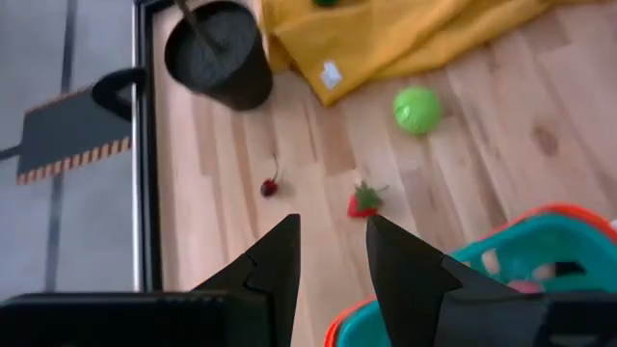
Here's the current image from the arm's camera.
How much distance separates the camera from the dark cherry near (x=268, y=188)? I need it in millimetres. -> 376 millimetres
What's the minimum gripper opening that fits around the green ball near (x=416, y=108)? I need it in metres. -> 0.051 metres
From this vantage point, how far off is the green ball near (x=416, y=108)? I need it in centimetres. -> 33.3 centimetres
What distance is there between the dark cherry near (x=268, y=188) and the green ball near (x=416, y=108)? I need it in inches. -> 7.5 inches
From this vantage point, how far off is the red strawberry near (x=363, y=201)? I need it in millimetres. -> 327 millimetres
